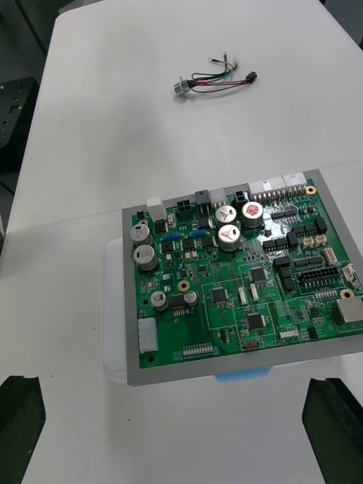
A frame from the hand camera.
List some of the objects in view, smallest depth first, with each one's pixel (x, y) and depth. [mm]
1. gray flat panel: [265, 358]; 208 mm
2. green circuit board: [205, 300]; 237 mm
3. wire harness with connector: [200, 82]; 616 mm

